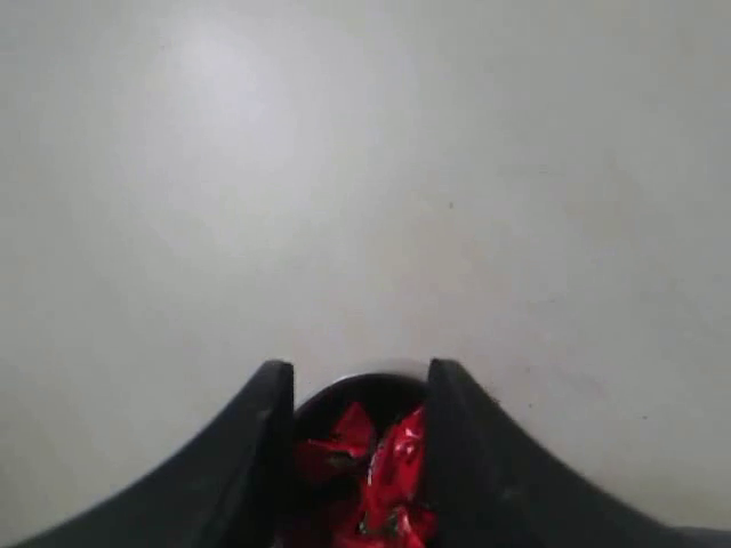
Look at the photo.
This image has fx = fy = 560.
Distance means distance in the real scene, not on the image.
Distance (pixel (417,450), pixel (692,265)): 144 mm.
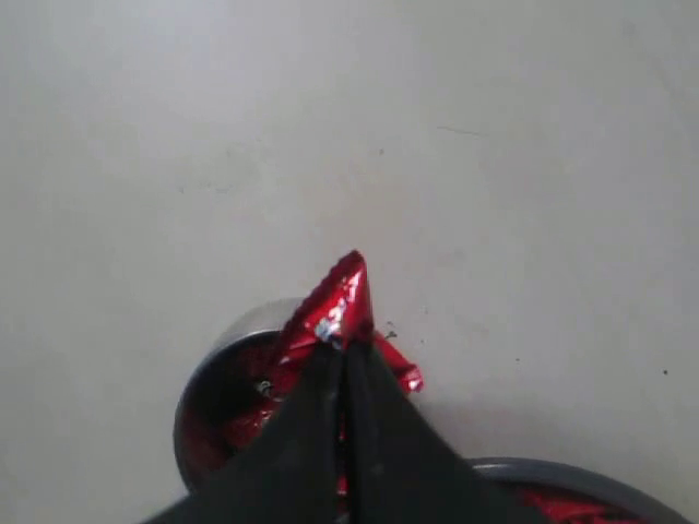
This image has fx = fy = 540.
Distance (pixel (379,228), pixel (653,159)): 129 mm.
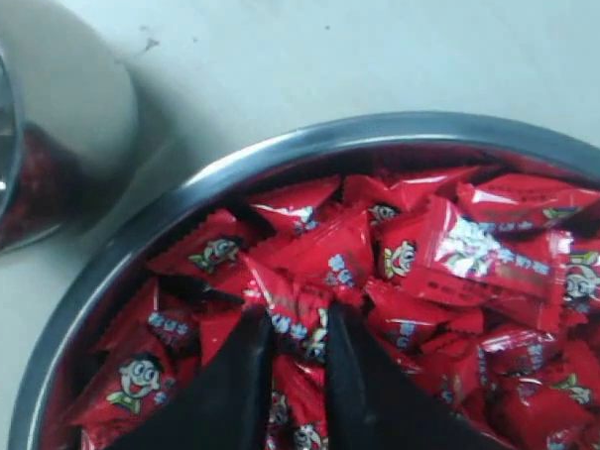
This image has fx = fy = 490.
Distance (pixel (436,151), pixel (422,414)): 81 mm.
